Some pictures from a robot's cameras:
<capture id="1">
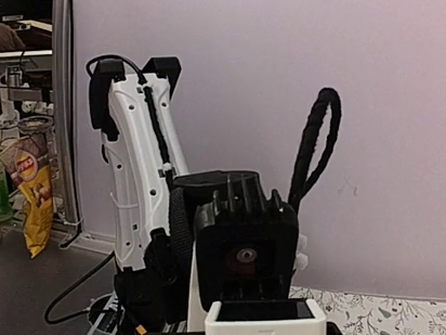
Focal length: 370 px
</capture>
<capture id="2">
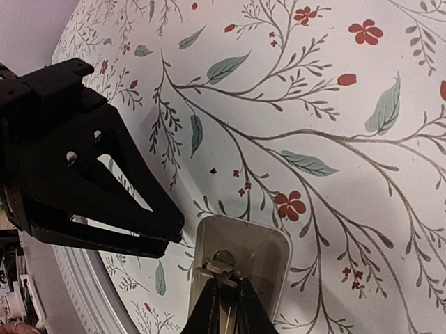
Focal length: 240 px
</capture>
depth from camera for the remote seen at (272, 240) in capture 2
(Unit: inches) 4.0 in or so.
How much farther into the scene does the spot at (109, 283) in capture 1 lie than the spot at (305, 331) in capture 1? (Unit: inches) About 23.3 in.
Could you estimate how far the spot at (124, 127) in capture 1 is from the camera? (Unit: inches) Looks like 14.0 in.
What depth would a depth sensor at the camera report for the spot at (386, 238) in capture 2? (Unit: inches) Maybe 3.3 in.
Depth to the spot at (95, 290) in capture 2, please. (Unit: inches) 8.6 in.
